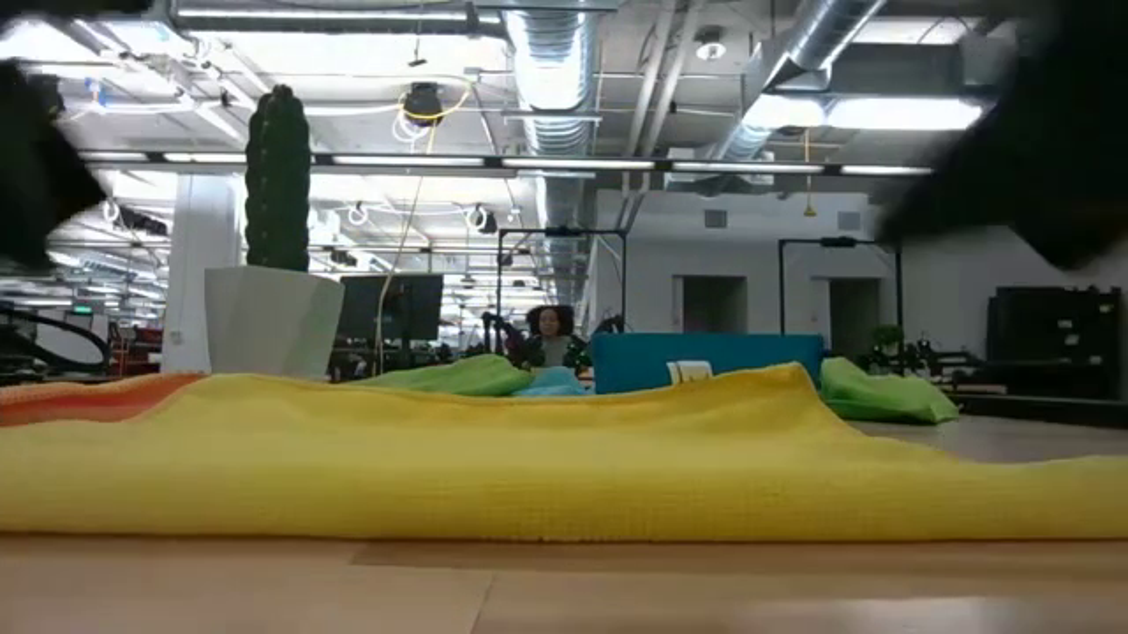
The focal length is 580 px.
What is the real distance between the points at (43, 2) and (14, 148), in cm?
8.4
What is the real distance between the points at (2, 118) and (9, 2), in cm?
6.9
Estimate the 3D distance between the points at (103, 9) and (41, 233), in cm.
10.6
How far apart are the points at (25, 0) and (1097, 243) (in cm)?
37.0
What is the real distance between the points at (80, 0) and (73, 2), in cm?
0.2
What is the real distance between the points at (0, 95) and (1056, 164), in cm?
28.2
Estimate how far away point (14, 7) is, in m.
0.188
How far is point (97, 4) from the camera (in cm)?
19.9
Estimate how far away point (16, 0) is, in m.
0.186
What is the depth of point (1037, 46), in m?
0.144
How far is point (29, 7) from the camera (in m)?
0.190
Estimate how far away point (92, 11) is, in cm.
19.8
